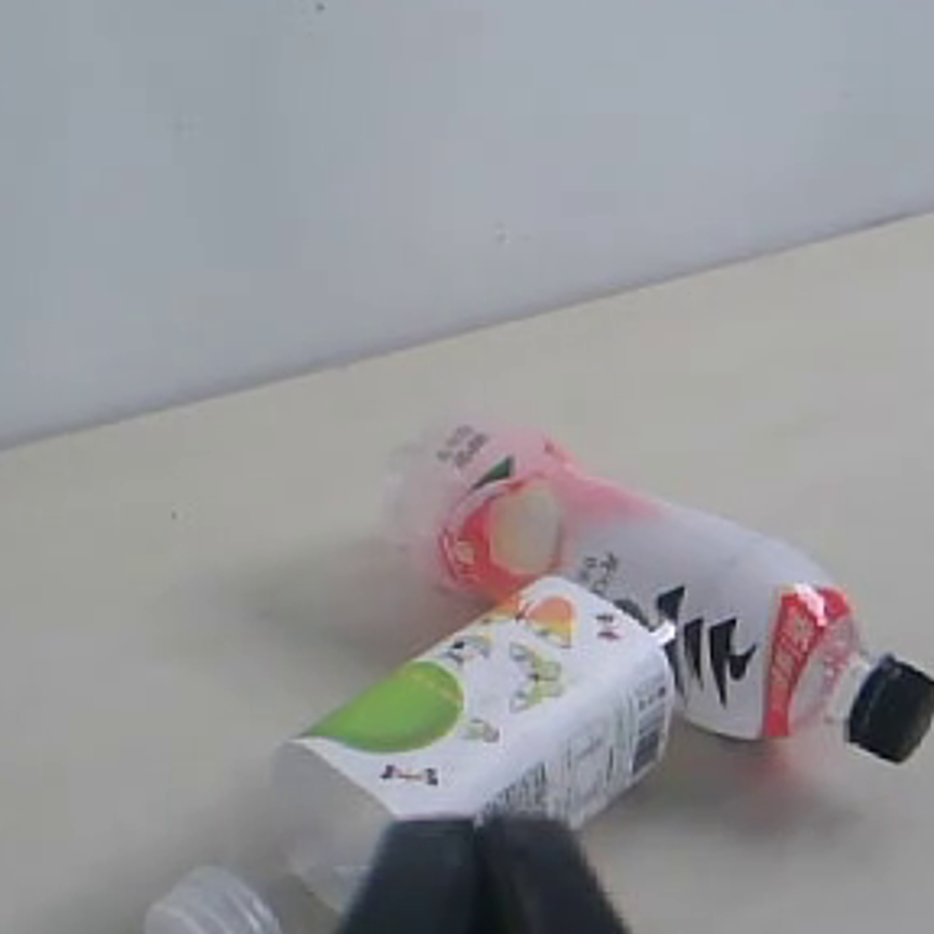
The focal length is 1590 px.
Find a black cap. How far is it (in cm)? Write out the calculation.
Position in the image: (896, 695)
Opposite edges: (873, 750), (914, 668)
Size in pixels = √((914 - 873)² + (750 - 668)²) = 92 px
Physical size ≈ 2.8 cm
Depth = focal length × physical size / size in pixels = 1590 × 2.8 / 92 = 48.4 cm
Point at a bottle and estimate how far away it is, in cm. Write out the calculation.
Position in the image: (494, 514)
Opposite edges: (397, 462), (925, 726)
Size in pixels = √((925 - 397)² + (726 - 462)²) = 590 px
Physical size ≈ 20.6 cm
Depth = focal length × physical size / size in pixels = 1590 × 20.6 / 590 = 55.5 cm
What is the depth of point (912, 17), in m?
0.803
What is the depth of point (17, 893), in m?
0.474
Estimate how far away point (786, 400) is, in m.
0.719
